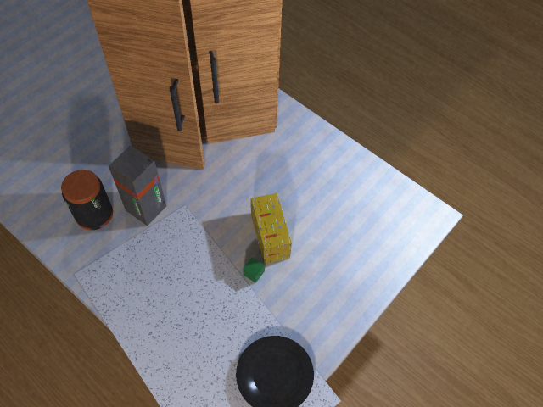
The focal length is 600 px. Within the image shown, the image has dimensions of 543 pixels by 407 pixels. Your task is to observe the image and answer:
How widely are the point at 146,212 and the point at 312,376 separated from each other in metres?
0.516

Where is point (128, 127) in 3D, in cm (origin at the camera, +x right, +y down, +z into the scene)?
(-33.4, -17.7, 139.9)

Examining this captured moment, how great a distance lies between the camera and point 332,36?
8.693 ft

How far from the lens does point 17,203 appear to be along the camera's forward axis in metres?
1.432

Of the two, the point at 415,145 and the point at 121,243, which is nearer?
the point at 121,243

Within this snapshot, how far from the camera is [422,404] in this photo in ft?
6.110

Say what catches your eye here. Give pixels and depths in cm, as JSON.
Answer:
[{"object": "box", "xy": [271, 228], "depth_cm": 132.0}, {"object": "plate", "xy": [275, 373], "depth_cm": 123.5}, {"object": "jar", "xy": [86, 199], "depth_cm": 128.8}]

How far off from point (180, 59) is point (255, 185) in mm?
412

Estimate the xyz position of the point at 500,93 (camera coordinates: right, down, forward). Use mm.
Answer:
(955, -459, 2502)

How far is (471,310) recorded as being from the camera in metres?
2.019

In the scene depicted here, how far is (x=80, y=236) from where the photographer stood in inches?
54.73

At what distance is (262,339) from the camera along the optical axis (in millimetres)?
1258

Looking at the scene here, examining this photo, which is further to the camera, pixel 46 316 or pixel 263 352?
pixel 46 316

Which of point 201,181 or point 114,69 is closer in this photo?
point 114,69

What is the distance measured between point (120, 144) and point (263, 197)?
0.423m

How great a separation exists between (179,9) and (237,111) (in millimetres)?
418

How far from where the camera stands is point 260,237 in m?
1.332

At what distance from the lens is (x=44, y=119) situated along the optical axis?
1.559 m
